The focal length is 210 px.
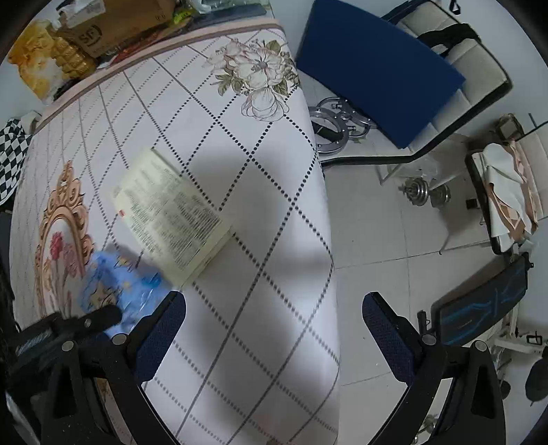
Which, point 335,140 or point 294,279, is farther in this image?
point 335,140

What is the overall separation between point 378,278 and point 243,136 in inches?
34.72

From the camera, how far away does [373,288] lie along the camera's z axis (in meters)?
0.83

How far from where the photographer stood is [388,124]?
0.45 metres

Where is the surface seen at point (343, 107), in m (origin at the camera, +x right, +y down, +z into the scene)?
(0.196, -0.327, 0.519)

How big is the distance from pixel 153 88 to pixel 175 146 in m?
0.11

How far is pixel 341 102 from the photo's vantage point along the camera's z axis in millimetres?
519

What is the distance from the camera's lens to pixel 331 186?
91.0cm

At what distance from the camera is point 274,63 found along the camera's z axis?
199 mm

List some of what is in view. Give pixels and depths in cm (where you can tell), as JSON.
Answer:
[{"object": "blue-seated chair", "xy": [376, 70], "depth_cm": 35.6}, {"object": "wrapper", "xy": [114, 284]}, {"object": "box", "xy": [170, 211]}]

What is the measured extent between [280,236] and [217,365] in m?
0.12

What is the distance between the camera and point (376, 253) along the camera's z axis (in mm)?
859

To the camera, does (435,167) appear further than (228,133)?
Yes

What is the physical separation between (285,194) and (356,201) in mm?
812

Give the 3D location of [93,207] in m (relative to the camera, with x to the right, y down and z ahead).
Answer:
(-0.200, -0.019, 0.175)

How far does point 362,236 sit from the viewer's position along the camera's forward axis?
34.30 inches

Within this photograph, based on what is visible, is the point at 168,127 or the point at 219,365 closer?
the point at 219,365

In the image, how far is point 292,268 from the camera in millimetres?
162
